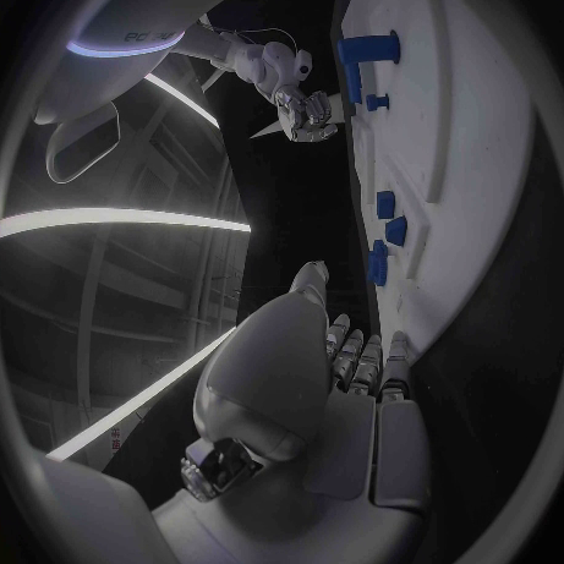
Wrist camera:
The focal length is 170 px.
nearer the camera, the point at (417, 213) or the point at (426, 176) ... point at (426, 176)
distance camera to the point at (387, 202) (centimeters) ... 12.6
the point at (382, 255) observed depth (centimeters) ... 15.3
